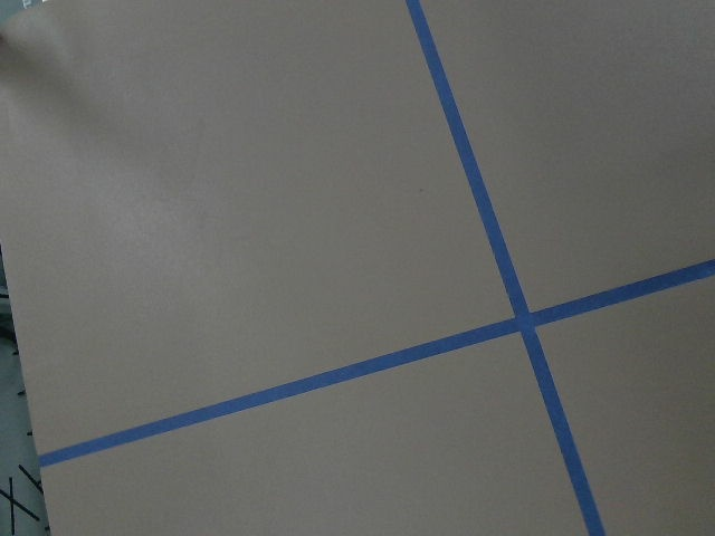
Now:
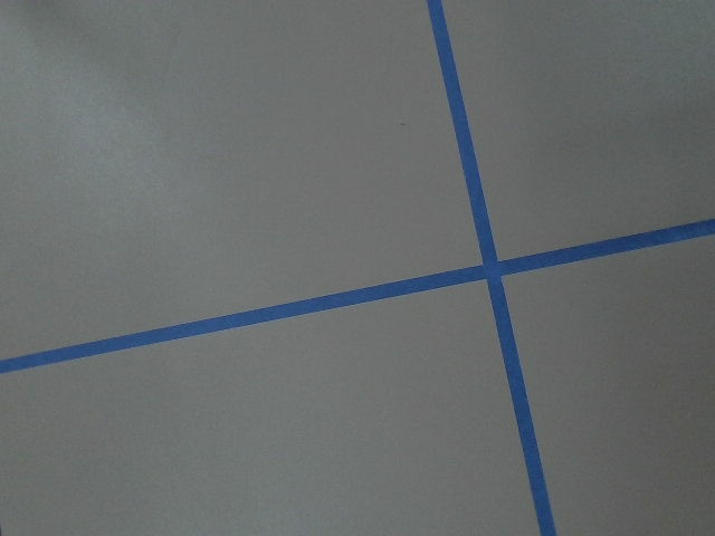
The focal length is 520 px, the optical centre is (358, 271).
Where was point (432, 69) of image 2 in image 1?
[444, 136]
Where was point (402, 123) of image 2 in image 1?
[420, 189]
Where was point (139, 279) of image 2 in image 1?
[183, 361]
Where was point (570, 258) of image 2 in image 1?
[601, 303]
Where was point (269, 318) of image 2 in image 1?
[311, 389]
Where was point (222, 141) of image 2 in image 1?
[252, 222]
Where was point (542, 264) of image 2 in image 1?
[574, 311]
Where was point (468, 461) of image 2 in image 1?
[524, 519]
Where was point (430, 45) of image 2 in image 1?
[439, 113]
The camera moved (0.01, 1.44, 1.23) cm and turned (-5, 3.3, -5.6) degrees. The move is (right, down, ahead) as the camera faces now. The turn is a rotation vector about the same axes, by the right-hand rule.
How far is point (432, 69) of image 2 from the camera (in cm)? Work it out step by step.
In image 1: (444, 136)
Lens distortion: small
Corrected for the turn = (444, 136) rotated by (5, -3.3, 5.6) degrees = (431, 96)
Disparity in y = 96 - 69 = 27 px
Pixels from centre = 96 - 271 = -175 px
Depth = (focal length * move down - pixels from centre * move ahead) / disparity = (520 * 1.44 - (-175) * 1.23) / 27 = (748.8 - (-215.25)) / 27 = 964.05 / 27 = 35.7 cm
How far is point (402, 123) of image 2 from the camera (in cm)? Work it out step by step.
In image 1: (420, 189)
Lens distortion: small
Corrected for the turn = (420, 189) rotated by (5, -3.3, 5.6) degrees = (401, 147)
Disparity in y = 147 - 123 = 24 px
Pixels from centre = 147 - 271 = -124 px
Depth = (focal length * move down - pixels from centre * move ahead) / disparity = (520 * 1.44 - (-124) * 1.23) / 24 = (748.8 - (-152.52)) / 24 = 901.32 / 24 = 37.6 cm
